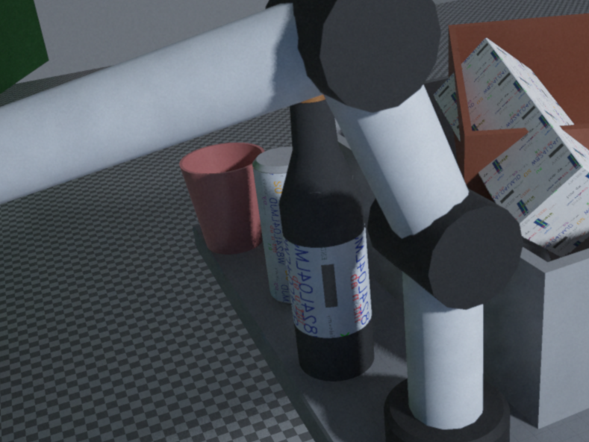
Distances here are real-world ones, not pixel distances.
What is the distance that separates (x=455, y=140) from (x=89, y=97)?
431 millimetres

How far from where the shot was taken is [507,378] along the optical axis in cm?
51.1

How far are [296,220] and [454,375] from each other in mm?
149

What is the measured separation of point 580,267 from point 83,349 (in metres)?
1.680

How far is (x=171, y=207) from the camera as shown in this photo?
106.56 inches

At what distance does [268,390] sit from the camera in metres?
1.700

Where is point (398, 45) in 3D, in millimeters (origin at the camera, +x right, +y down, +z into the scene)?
(46, -77, 325)

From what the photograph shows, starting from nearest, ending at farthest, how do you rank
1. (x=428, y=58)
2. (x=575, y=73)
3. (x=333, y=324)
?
(x=428, y=58) → (x=333, y=324) → (x=575, y=73)

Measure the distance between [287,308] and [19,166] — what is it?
0.338 m

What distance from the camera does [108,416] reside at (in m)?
1.680

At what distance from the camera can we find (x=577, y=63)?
74.1cm

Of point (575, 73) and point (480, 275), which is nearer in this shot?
point (480, 275)

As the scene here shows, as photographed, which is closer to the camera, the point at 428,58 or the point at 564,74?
the point at 428,58

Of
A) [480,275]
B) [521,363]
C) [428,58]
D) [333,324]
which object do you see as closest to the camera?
[428,58]

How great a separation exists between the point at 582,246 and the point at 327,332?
0.975 ft

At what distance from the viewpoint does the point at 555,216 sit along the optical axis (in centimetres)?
55.7

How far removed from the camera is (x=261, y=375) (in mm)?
1753

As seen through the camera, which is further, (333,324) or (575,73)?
(575,73)

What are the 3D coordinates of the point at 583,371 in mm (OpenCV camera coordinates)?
(190, 99, 488)

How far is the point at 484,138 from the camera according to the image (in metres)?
0.589

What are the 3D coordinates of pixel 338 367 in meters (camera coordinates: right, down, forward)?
(0.033, 0.110, 0.553)

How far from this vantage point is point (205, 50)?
0.341m

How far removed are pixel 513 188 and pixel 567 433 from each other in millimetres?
187
